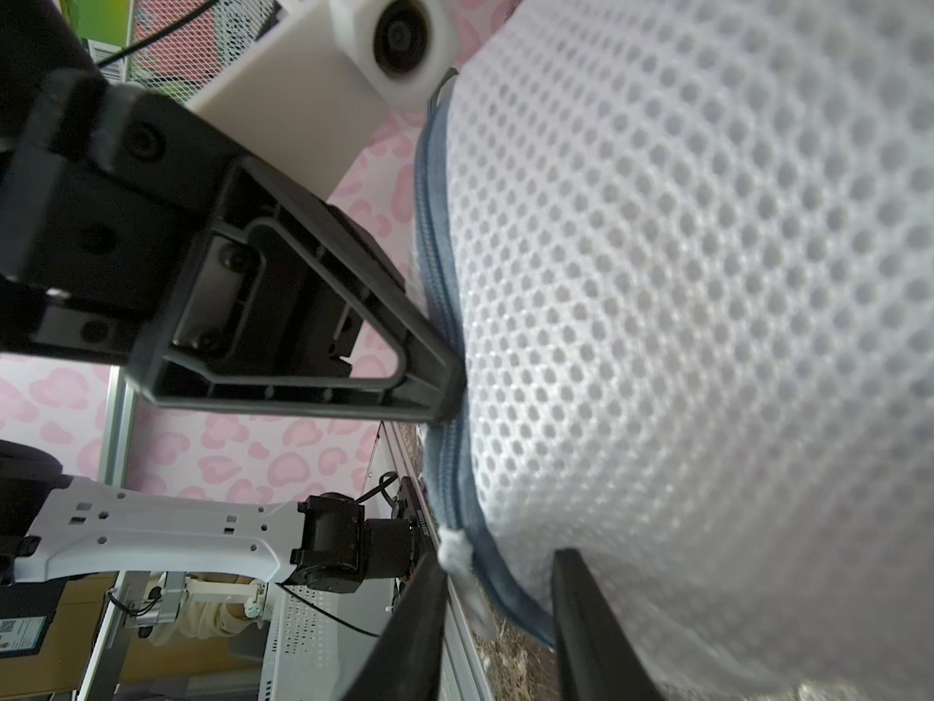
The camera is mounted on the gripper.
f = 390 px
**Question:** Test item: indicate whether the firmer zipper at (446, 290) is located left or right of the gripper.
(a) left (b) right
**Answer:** (a) left

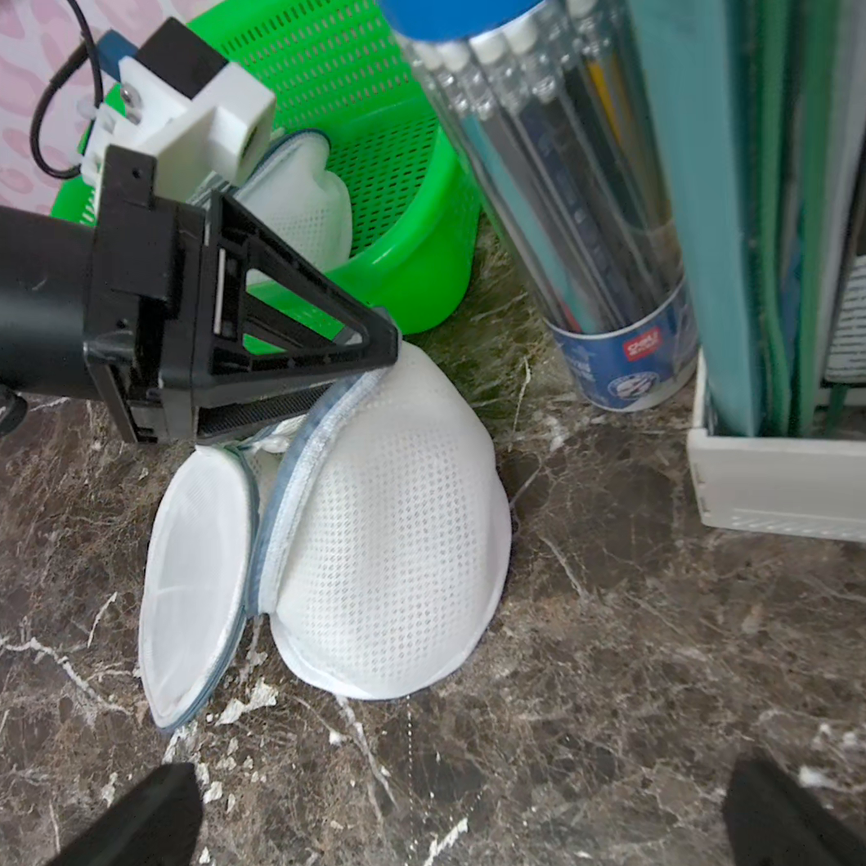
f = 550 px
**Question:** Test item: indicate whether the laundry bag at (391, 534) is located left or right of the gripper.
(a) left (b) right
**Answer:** (a) left

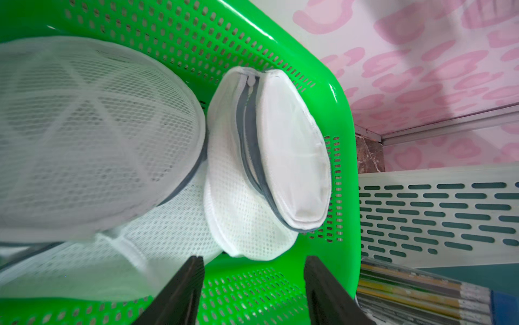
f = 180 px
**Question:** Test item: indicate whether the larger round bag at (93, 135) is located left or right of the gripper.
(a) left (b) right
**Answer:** (a) left

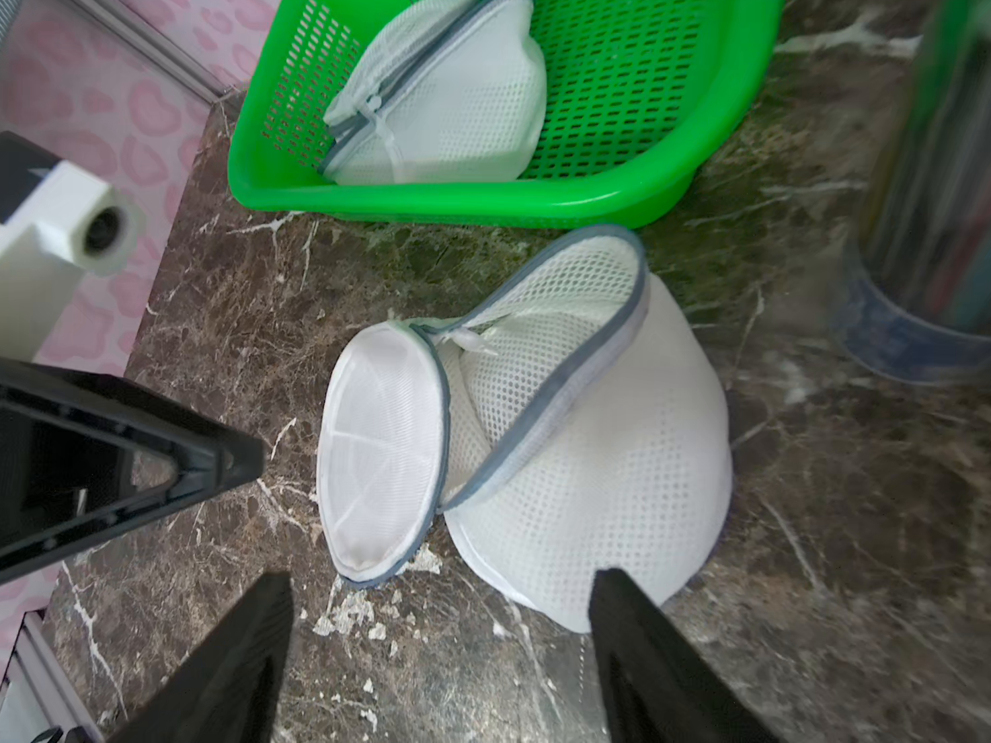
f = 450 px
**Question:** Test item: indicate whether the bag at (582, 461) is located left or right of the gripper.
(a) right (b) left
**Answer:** (a) right

